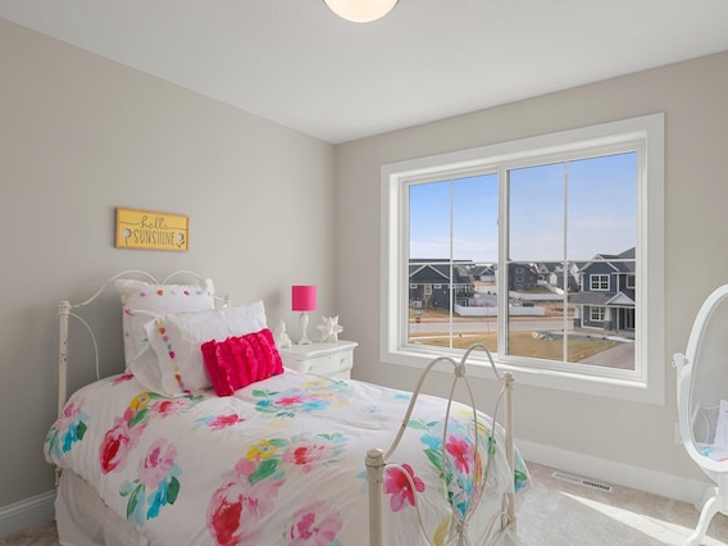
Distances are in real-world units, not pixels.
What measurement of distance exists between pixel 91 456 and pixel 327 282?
2468 mm

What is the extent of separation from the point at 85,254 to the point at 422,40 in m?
2.25

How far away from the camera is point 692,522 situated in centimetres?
229

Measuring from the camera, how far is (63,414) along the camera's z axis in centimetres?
222

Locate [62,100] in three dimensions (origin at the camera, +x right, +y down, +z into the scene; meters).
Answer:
(-1.68, -0.96, 2.44)

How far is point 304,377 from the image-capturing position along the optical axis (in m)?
2.44

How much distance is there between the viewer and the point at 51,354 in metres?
2.40

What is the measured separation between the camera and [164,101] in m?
2.89

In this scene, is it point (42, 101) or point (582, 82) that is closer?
point (42, 101)

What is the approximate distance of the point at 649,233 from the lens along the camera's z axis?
8.73ft

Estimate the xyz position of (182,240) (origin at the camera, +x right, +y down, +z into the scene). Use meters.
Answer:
(-1.24, -0.22, 2.97)

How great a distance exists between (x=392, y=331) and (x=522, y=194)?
160cm

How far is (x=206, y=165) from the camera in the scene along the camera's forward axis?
3138 millimetres

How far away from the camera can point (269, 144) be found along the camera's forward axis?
11.8 feet

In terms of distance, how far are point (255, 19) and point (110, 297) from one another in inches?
70.1

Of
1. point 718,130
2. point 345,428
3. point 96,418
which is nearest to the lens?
point 345,428

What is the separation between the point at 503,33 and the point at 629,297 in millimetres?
1887

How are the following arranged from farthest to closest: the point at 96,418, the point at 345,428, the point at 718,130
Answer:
1. the point at 718,130
2. the point at 96,418
3. the point at 345,428

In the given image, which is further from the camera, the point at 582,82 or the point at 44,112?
the point at 582,82

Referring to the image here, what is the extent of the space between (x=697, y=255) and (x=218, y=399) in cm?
278

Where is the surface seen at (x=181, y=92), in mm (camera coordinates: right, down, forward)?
(-1247, -1231, 2976)

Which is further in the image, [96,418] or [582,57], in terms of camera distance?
[582,57]

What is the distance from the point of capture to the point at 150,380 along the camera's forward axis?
2158 mm
